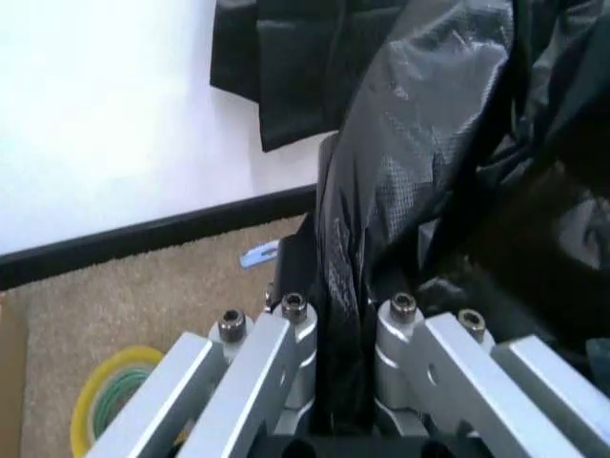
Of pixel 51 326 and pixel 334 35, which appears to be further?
pixel 51 326

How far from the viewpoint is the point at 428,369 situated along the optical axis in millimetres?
80

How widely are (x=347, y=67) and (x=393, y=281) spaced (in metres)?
0.33

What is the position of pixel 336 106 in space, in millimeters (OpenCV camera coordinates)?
(44, -125, 411)

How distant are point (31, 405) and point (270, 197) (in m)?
0.41

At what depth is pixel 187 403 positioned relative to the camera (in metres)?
0.07

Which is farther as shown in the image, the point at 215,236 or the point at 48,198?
the point at 215,236

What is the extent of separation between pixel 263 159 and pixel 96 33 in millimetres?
263

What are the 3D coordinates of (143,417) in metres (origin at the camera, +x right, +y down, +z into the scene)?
(-0.034, 0.029, 0.063)

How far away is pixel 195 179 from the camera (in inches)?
20.02

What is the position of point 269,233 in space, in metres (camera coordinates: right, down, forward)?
(-0.067, 0.003, 0.597)

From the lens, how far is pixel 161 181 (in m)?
0.48

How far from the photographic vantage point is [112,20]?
0.35 meters

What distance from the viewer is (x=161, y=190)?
494 mm

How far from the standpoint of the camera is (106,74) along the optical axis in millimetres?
375

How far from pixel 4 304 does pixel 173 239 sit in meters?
0.23

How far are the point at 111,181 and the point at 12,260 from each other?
173 mm

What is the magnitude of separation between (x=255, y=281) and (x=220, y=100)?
0.775 ft

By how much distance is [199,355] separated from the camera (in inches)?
3.07

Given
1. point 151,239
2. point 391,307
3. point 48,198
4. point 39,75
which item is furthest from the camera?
point 151,239

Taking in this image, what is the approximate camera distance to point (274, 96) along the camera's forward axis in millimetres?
361

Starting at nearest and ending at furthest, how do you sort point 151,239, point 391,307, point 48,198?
1. point 391,307
2. point 48,198
3. point 151,239
